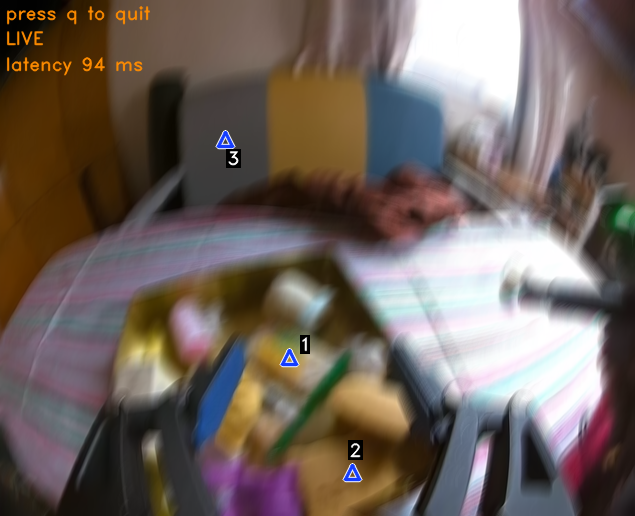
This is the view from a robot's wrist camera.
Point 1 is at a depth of 8.9 in.
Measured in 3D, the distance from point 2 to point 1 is 4.9 in.
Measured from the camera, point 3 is 30.9 in away.
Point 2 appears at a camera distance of 5.4 in.
